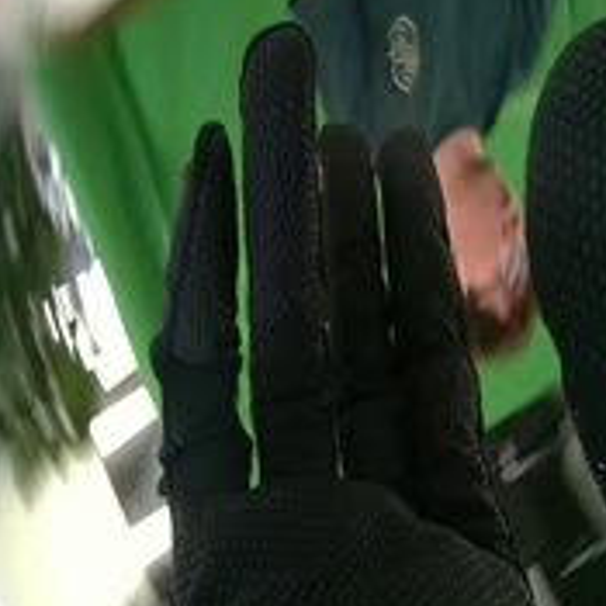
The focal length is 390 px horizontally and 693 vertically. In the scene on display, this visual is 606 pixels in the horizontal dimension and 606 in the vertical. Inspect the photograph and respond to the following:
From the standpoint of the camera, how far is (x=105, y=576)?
282.2 centimetres

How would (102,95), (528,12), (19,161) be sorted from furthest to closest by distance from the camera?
(19,161), (102,95), (528,12)

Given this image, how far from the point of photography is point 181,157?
4.002 feet

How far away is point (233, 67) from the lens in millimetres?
1180

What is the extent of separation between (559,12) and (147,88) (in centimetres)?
129.5

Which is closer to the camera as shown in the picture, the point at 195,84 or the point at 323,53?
the point at 323,53

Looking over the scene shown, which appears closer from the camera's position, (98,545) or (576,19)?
(576,19)

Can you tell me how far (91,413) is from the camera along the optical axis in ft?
8.498

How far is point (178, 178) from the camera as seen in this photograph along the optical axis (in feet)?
4.026

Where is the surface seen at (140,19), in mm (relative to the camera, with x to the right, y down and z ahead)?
(-463, -458, 1142)

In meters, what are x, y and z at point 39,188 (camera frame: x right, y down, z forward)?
(-1.538, -0.379, 2.395)

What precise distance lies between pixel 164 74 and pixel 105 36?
0.541ft

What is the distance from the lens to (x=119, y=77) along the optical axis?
3.830 ft

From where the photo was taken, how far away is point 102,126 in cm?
117.5

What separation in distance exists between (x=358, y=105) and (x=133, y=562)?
3012mm

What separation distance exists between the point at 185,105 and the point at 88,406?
6.074 ft

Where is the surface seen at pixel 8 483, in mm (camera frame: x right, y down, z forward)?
(-1697, 585, 2398)

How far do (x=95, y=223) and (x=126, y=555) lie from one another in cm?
230.5

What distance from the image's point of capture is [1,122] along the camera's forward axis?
7.650 ft

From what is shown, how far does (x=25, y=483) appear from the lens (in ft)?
8.201

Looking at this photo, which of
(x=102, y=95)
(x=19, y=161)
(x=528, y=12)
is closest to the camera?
(x=528, y=12)

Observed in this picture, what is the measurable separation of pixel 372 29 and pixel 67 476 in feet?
9.292

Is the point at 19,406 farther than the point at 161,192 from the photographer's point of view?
Yes
